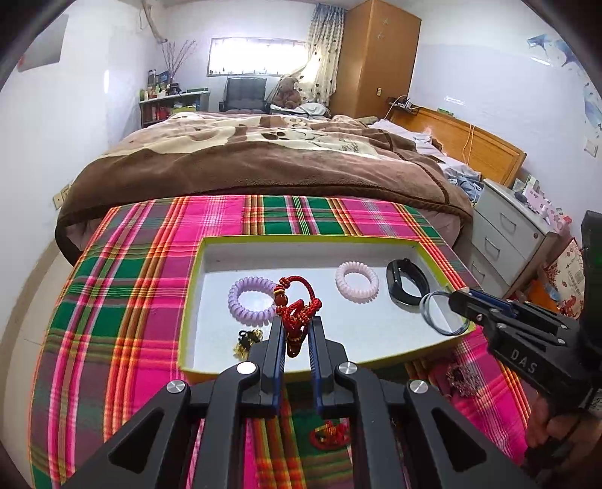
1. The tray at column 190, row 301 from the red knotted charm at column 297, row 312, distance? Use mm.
Approximately 114 millimetres.
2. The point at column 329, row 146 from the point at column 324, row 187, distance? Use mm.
Approximately 417 millimetres.
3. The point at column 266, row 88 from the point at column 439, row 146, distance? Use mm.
Approximately 1975 millimetres.
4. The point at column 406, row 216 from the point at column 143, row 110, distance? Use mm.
Approximately 2752 millimetres.
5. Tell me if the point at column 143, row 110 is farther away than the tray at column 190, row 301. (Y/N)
Y.
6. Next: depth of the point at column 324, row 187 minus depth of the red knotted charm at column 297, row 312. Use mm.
Approximately 562 millimetres.
